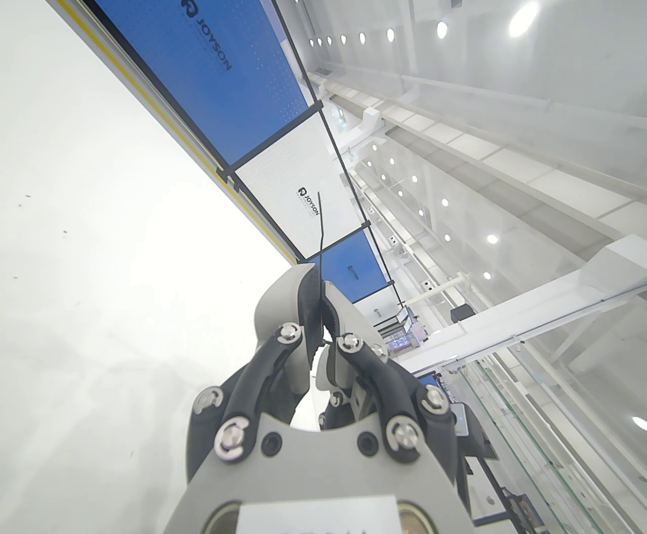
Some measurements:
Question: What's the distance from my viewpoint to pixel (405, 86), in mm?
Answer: 6023 millimetres.

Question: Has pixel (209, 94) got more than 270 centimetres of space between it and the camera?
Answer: No.

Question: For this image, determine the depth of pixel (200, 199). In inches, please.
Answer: 14.1 inches.

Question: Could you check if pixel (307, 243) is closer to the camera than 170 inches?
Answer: Yes.

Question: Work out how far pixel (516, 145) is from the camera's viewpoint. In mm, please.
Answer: 4129 millimetres.

